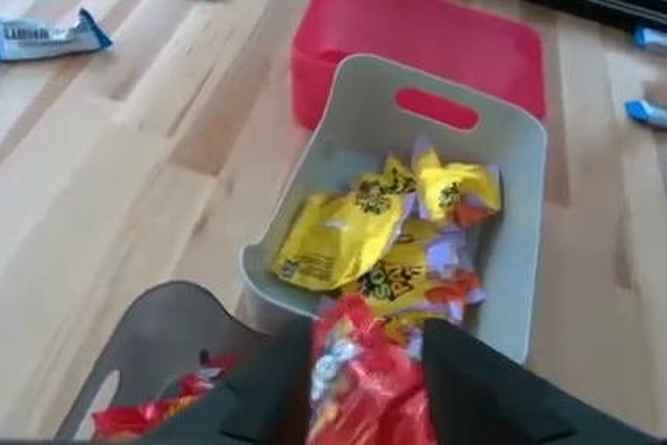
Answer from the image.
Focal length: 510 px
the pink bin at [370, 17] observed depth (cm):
42.5
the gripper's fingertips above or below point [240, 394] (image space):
above
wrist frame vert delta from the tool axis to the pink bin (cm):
9.9 up
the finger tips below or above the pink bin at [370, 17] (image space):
below
